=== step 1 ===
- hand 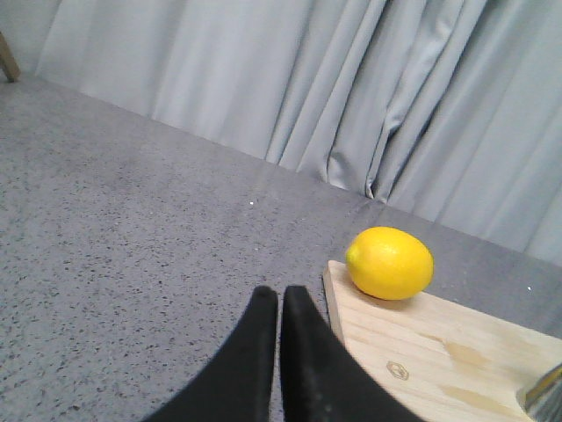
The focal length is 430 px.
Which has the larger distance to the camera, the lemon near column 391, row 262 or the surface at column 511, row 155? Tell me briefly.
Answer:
The surface at column 511, row 155 is farther.
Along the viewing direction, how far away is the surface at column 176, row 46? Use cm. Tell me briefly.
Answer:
The camera is 67.5 cm from the surface at column 176, row 46.
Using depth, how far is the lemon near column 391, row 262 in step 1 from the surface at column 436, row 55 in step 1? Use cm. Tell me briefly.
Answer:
I'd say 43.0 cm.
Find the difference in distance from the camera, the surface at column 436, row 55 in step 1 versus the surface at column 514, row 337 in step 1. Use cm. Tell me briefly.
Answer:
That's about 22.5 cm.
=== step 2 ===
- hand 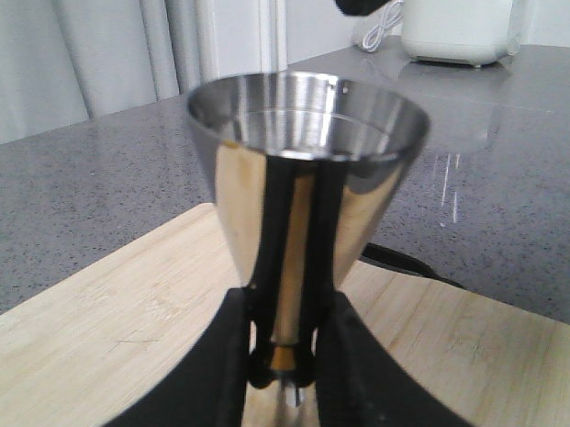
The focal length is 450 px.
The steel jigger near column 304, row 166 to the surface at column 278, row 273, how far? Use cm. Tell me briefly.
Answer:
2.6 cm or so.
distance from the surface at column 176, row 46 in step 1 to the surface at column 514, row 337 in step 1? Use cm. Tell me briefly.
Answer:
Approximately 59.3 cm.
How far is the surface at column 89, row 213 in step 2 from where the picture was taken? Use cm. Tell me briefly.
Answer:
That's 36.8 cm.
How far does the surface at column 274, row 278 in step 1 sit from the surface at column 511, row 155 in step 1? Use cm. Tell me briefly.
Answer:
~57.5 cm
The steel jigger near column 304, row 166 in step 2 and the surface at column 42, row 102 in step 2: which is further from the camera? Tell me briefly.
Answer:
The surface at column 42, row 102 in step 2, by depth.
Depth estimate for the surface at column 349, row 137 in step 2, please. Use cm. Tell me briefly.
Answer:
Maybe 10.5 cm.
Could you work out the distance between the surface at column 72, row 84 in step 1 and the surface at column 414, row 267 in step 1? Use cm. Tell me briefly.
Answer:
Looks like 57.7 cm.
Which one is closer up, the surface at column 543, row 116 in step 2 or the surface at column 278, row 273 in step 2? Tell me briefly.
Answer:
The closer one is the surface at column 278, row 273 in step 2.
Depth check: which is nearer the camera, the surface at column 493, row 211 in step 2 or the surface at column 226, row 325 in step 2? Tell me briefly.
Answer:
The surface at column 226, row 325 in step 2 is closer to the camera.
